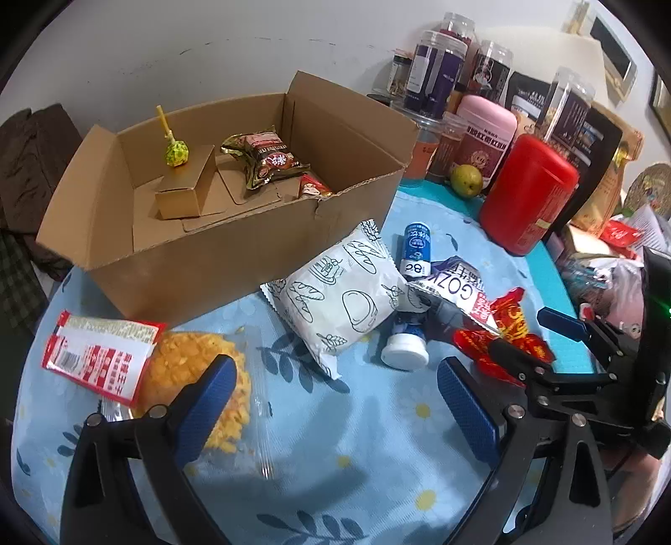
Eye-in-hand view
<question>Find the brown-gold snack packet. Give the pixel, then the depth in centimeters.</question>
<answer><264, 161>, 25 centimetres</answer>
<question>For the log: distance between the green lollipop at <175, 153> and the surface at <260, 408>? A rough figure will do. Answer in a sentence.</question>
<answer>Going straight from the green lollipop at <175, 153> to the surface at <260, 408> covers 25 centimetres.</answer>
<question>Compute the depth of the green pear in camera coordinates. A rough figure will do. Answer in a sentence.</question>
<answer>The distance between the lens and the green pear is 33 centimetres.</answer>
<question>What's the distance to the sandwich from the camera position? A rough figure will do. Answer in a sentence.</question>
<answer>The camera can't see the sandwich from here.</answer>
